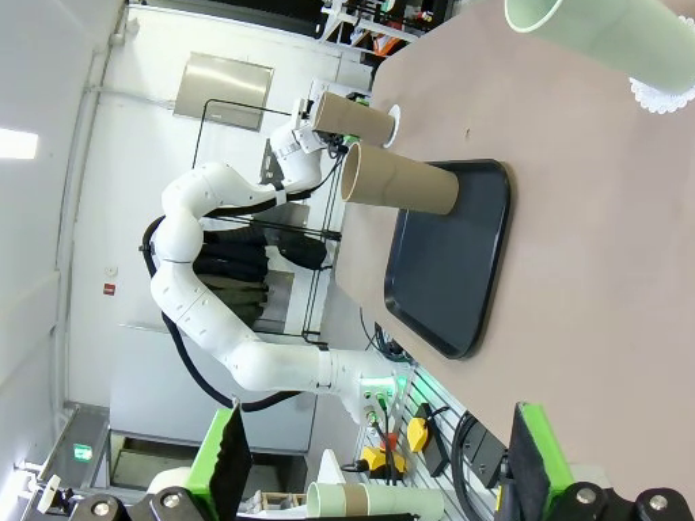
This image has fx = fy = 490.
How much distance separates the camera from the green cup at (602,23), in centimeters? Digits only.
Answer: 27.7
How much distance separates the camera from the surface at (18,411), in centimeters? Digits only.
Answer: 314.6
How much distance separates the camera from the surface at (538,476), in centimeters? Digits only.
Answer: 9.8
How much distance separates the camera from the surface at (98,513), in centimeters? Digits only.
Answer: 8.7
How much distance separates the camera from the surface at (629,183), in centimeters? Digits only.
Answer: 38.7
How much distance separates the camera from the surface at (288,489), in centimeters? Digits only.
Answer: 498.7
